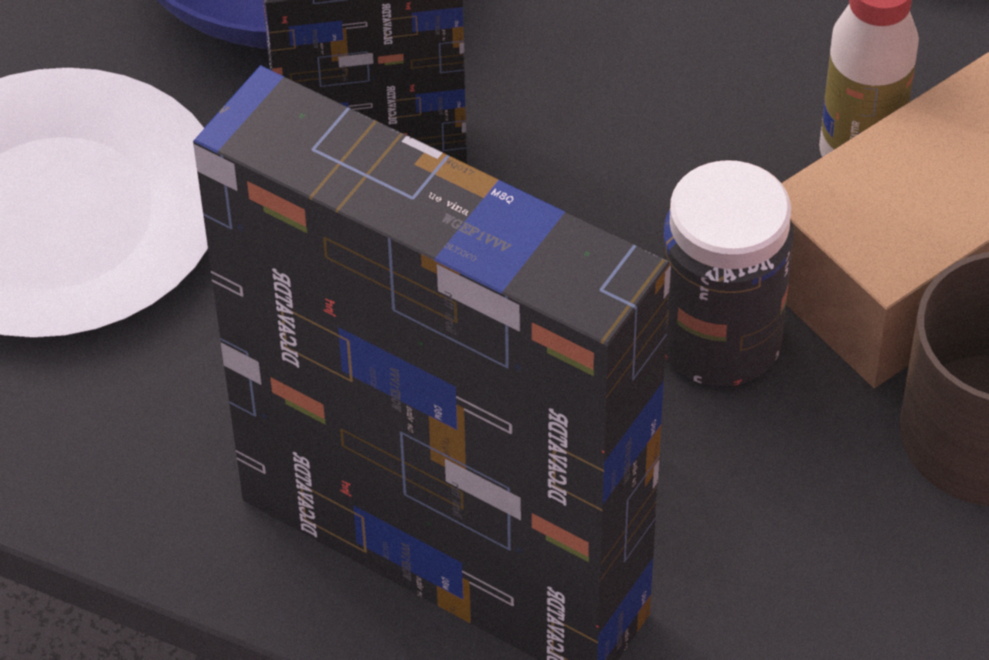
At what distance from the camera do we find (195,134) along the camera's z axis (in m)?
1.558

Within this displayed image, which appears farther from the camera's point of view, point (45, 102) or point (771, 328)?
point (45, 102)

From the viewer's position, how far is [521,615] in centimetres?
136.3

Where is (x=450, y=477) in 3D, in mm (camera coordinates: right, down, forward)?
(-19, 64, 1308)

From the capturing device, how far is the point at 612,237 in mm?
1194

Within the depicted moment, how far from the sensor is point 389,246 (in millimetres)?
1201

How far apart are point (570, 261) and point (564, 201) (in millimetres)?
362

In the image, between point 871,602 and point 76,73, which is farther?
point 76,73

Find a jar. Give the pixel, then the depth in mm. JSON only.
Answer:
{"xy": [727, 272], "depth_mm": 1403}

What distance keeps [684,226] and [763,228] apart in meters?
0.036

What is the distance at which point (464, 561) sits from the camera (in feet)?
4.450

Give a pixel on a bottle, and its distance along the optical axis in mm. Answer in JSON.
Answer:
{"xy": [868, 68], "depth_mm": 1487}

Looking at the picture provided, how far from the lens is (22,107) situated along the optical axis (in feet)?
5.165

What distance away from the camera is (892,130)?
4.882 ft

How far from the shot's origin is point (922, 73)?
5.239ft

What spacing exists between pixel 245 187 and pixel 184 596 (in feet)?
0.847

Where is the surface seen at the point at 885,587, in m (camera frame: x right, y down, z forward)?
(0.182, 0.120, 1.407)

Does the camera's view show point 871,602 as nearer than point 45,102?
Yes

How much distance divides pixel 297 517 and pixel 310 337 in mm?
155
